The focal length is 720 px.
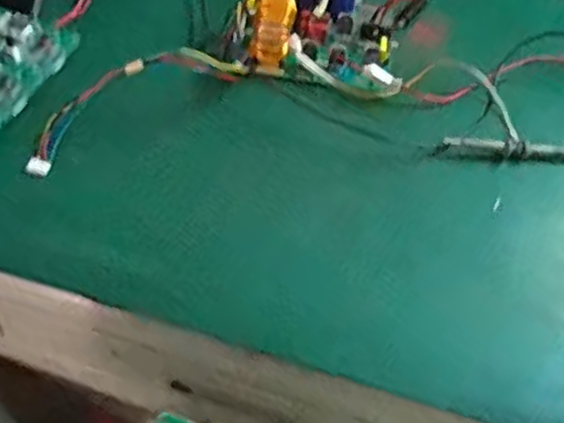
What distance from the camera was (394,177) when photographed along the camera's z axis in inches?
23.18

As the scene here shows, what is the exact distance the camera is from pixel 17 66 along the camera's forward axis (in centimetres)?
60.2

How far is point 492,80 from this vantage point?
2.143 feet

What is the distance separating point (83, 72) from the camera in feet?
2.01

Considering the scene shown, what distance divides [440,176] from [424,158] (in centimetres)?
2.1

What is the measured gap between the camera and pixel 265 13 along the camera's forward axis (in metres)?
0.62

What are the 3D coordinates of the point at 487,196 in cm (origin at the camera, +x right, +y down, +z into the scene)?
(16.2, -1.4, 57.9)

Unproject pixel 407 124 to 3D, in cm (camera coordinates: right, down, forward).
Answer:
(10.8, -7.7, 61.9)

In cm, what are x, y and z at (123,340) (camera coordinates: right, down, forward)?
(-11.8, 9.3, 54.8)

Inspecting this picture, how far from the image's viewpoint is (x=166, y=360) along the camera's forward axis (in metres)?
0.55

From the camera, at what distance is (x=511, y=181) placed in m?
0.59

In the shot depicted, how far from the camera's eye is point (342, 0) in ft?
2.20

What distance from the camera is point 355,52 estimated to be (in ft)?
2.08
